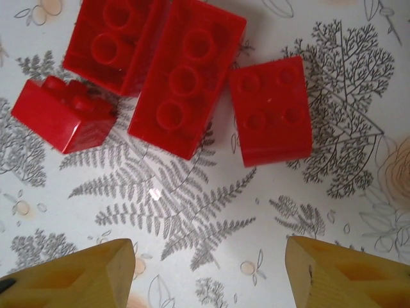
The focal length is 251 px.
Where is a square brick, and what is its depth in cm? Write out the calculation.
Position in the image: (270, 109)
Opposite edges: (264, 63), (280, 161)
Size in the image = sqrt((280 - 264)**2 + (161 - 63)**2) = 99 px
True size ~ 4.4 cm
Depth = focal length * true size / size in the image = 251 * 4.4 / 99 = 11.2 cm
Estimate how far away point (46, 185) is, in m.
0.15
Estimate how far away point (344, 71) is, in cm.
11.9
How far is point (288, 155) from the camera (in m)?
0.11
